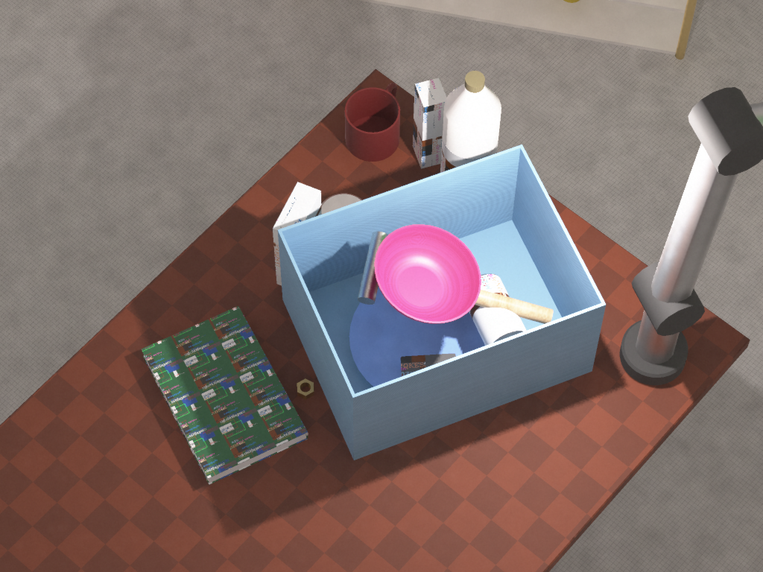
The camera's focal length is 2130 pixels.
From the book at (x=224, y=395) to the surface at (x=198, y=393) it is 0.04 metres.
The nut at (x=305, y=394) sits 3.27 metres from the camera.
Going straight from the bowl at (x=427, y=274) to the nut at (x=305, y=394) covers 0.27 metres.
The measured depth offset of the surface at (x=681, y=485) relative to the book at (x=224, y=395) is 0.83 metres.
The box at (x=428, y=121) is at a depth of 3.36 metres.
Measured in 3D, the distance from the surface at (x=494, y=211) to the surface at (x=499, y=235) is 0.05 metres.
